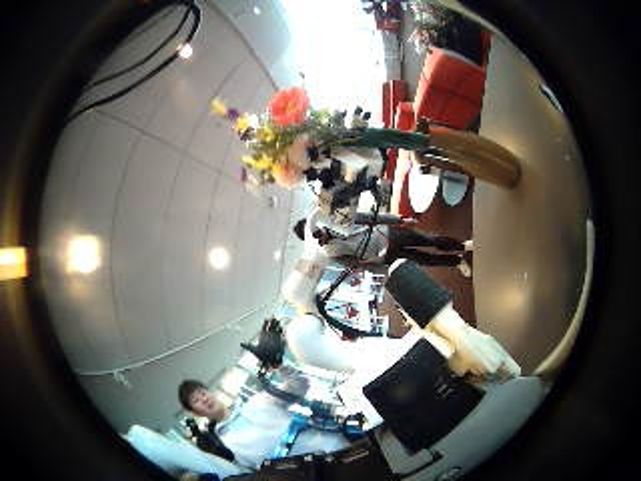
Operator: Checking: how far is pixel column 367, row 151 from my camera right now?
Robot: About 26 cm
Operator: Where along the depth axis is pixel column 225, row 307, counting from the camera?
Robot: About 208 cm
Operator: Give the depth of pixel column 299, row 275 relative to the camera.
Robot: About 41 cm
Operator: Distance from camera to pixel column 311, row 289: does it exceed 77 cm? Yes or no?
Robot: No
